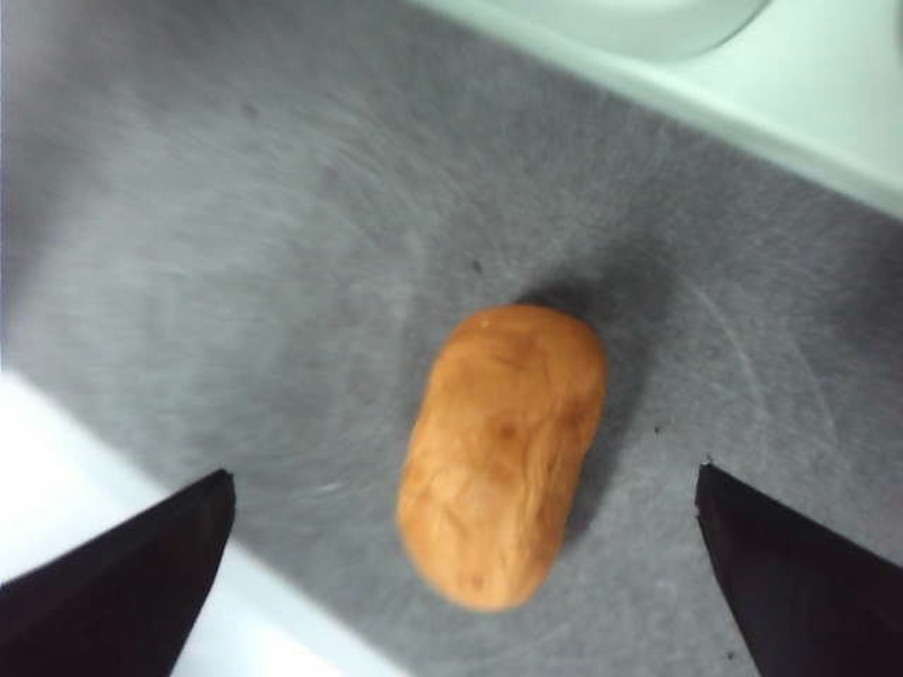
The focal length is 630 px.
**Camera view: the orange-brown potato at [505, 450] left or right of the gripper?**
Right!

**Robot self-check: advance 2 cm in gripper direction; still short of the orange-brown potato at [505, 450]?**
yes

